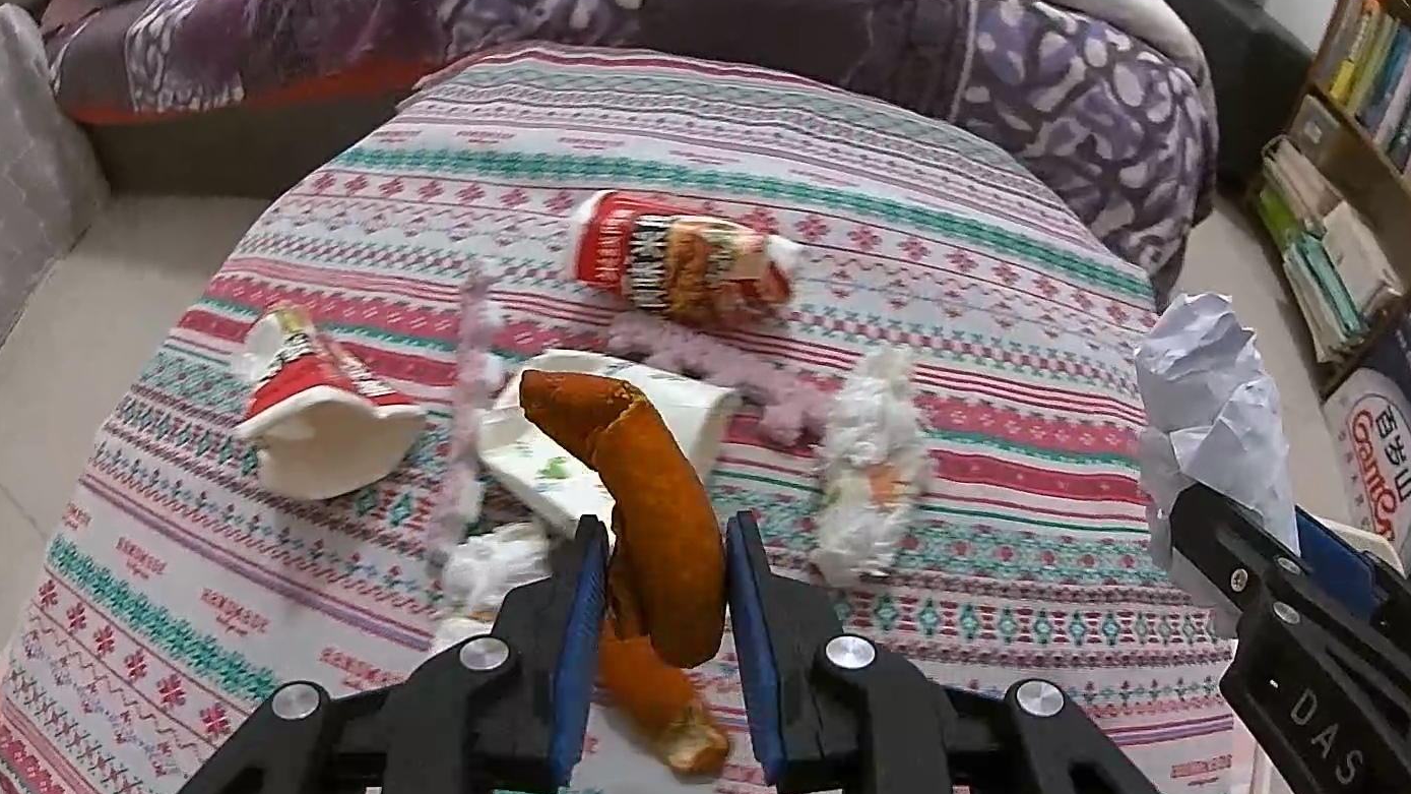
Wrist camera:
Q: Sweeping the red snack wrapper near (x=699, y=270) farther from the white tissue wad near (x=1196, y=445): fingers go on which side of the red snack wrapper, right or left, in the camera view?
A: Right.
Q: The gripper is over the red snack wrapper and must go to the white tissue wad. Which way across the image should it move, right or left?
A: Right.
